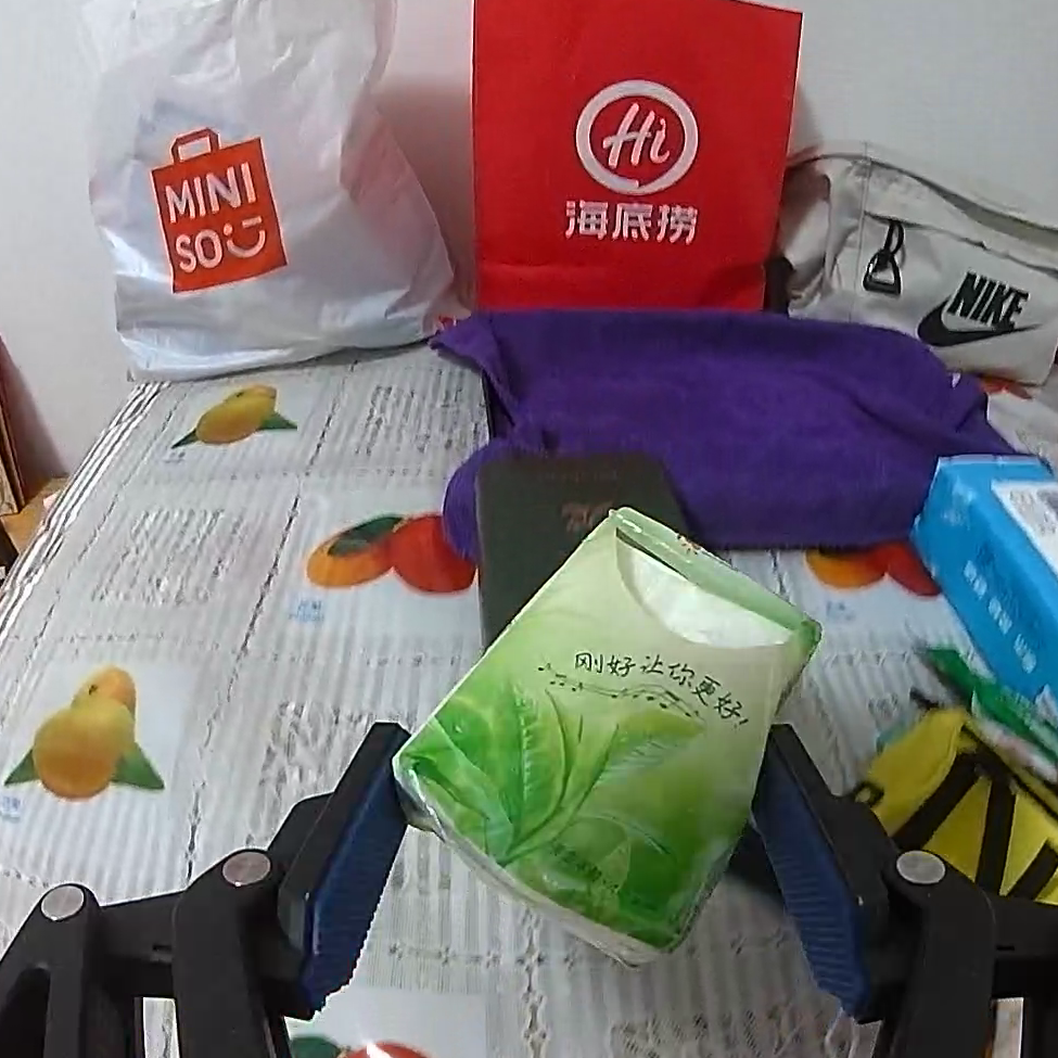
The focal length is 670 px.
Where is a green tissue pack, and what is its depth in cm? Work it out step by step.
Position in the image: (589, 760)
Edge pixels: (491, 645), (748, 810)
Size in the image = √((748 - 491)² + (810 - 645)²) = 305 px
True size ≈ 5.0 cm
Distance from the camera = focal length · true size / size in the image = 670 · 5.0 / 305 = 11.0 cm
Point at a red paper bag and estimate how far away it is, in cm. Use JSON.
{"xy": [632, 113], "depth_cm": 37.9}
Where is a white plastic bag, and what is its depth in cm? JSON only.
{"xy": [264, 216], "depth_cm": 32.7}
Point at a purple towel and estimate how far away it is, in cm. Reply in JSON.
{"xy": [788, 432], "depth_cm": 40.4}
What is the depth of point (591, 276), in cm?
46.7
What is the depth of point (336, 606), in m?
0.284
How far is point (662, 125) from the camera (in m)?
0.386
